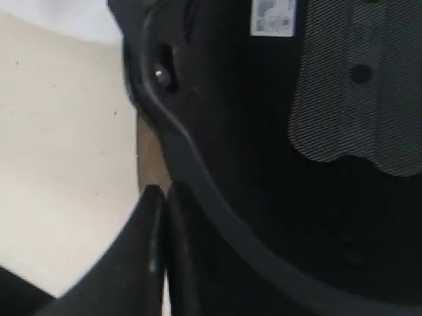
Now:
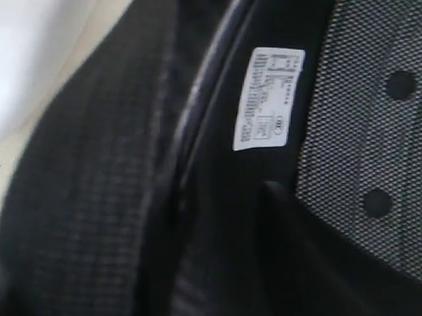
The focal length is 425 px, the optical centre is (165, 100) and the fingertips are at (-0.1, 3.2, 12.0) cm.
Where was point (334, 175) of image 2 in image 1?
[328, 54]
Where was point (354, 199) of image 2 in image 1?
[343, 70]
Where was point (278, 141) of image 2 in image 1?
[287, 33]
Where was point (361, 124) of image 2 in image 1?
[345, 20]
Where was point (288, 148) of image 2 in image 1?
[295, 39]
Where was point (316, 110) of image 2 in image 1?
[312, 12]
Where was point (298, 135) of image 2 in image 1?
[301, 29]
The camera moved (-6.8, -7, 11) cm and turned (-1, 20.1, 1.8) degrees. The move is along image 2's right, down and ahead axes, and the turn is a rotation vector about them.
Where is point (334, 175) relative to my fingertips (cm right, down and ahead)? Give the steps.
Same point in image 1: (328, 54)
Lens distortion: small
With the camera's turn undone = (328, 54) rotated by (1, -20.1, -1.8) degrees = (170, 47)
Shift in x = 170 − 334 = -164 px
Pixels from centre = 170 − 165 = 5 px
Depth = (focal length × move right − pixels from centre × move ahead) ÷ shift = (425 × (-6.8) − 5 × 11) ÷ (-164) = (-2890 − 55) ÷ (-164) = -2945 ÷ (-164) = 18.0 cm
Right of the camera = (x − centre x) × depth ÷ focal length = (334 − 165) × 18.0 ÷ 425 = 7.2 cm
Down from the camera = (y − centre y) × depth ÷ focal length = (175 − 100) × 18.0 ÷ 425 = 3.2 cm
Offset = (right, down, depth) − fingertips = (7.2, 3.2, 18.0) − (-0.1, 3.2, 12.0) = (7.3, 0.0, 6.0) cm
Between the fingers? no
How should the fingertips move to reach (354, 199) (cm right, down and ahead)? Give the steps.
Same point in image 1: (343, 70)
Lens distortion: small
With the camera's turn undone = (343, 70) rotated by (1, -20.1, -1.8) degrees = (184, 62)
Shift in x = 184 − 354 = -170 px
Pixels from centre = 184 − 165 = 19 px
Depth = (focal length × move right − pixels from centre × move ahead) ÷ shift = (425 × (-6.8) − 19 × 11) ÷ (-170) = (-2890 − 209) ÷ (-170) = -3099 ÷ (-170) = 18.2 cm
Right of the camera = (x − centre x) × depth ÷ focal length = (354 − 165) × 18.2 ÷ 425 = 8.1 cm
Down from the camera = (y − centre y) × depth ÷ focal length = (199 − 100) × 18.2 ÷ 425 = 4.2 cm
Offset = (right, down, depth) − fingertips = (8.1, 4.2, 18.2) − (-0.1, 3.2, 12.0) = (8.2, 1.0, 6.2) cm
Between the fingers? no
